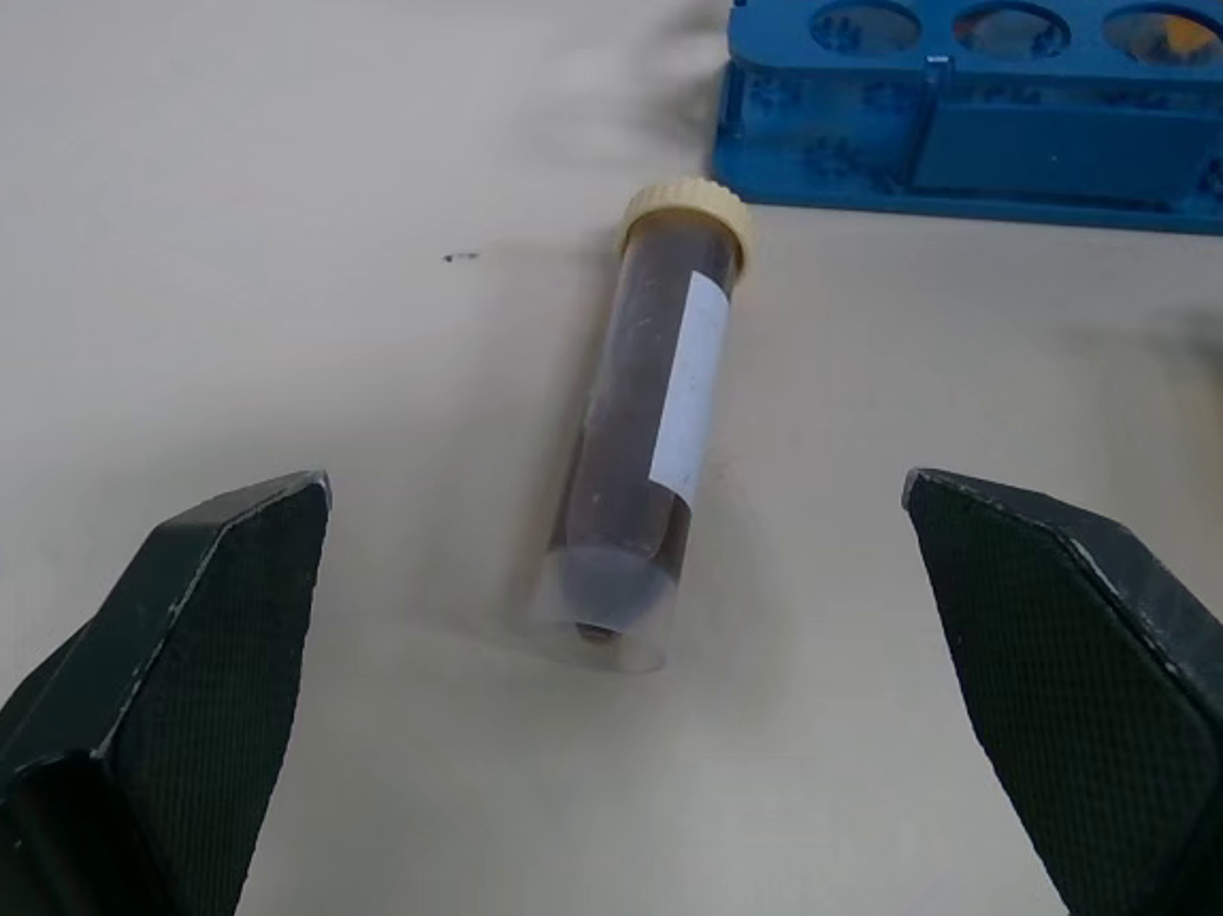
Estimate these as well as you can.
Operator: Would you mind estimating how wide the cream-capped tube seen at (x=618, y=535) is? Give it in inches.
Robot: 1.0 in
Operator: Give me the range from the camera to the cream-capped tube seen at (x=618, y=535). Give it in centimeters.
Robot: 16.1 cm
